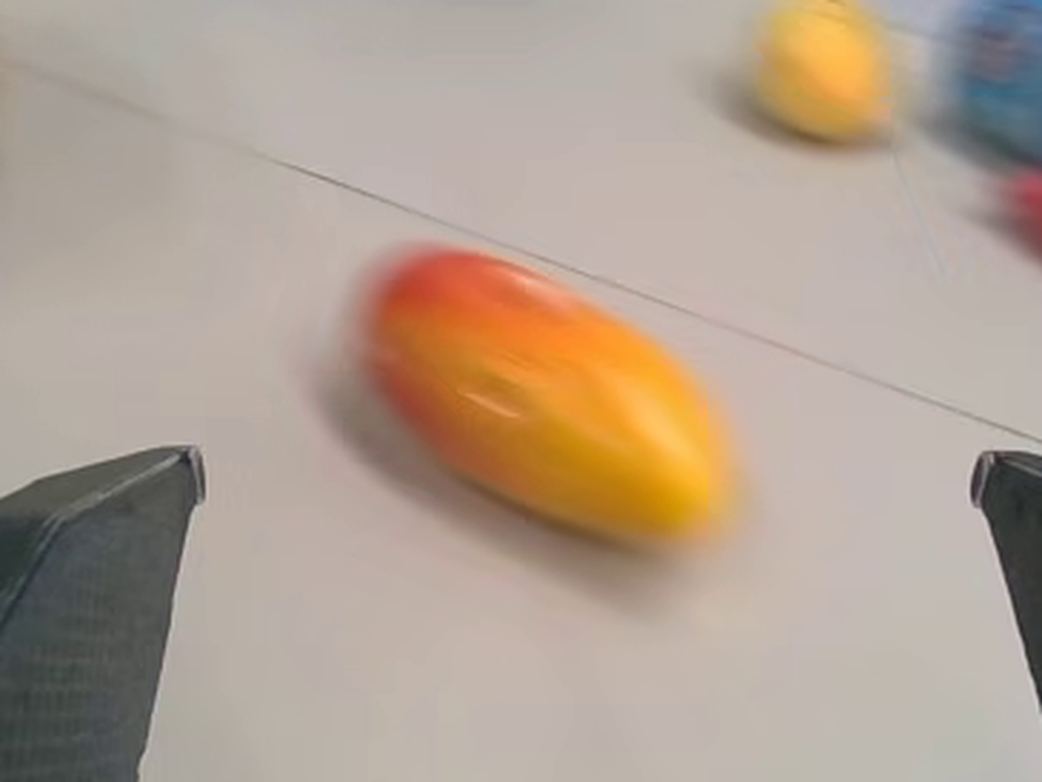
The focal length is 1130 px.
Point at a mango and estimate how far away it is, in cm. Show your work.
Location: (538, 392)
Opposite edges: (499, 494), (599, 308)
Size in pixels = √((599 − 499)² + (494 − 308)²) = 211 px
Real size ≈ 5.0 cm
Depth = focal length × real size ÷ size in pixels = 1130 × 5.0 ÷ 211 = 26.8 cm
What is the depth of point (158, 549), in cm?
9.2
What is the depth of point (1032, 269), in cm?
44.5
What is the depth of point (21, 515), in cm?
7.4
